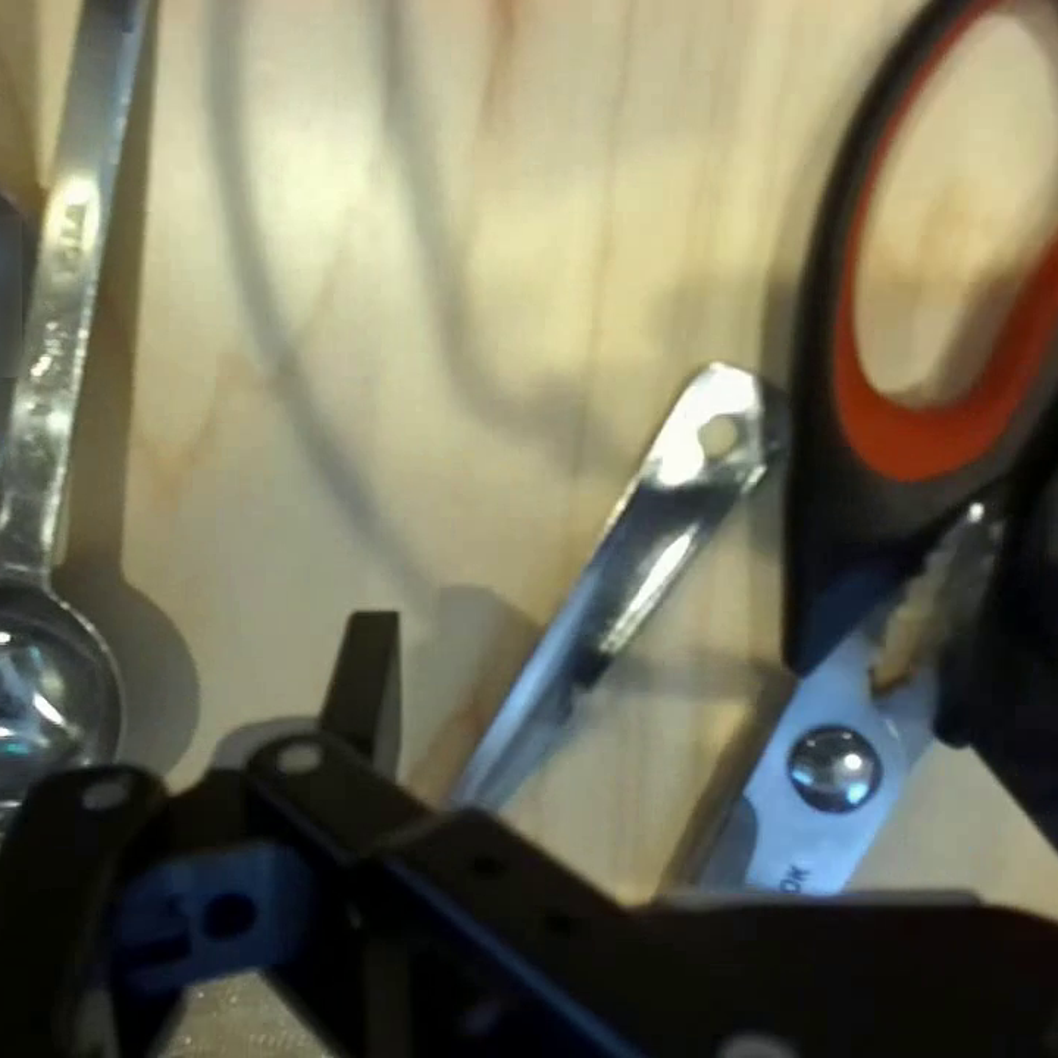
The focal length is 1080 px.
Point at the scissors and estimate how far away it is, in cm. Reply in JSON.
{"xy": [901, 509], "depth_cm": 16.0}
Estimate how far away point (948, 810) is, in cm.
19.0
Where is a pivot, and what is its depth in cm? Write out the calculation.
Position in the image: (833, 770)
Edge pixels: (807, 733), (861, 805)
Apparent span = sqrt((861 - 807)^2 + (805 - 733)^2) = 90 px
Physical span: about 1.6 cm
Distance = focal length * physical span / apparent span = 1080 * 1.6 / 90 = 19.2 cm
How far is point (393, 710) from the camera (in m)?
0.144
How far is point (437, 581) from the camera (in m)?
0.190
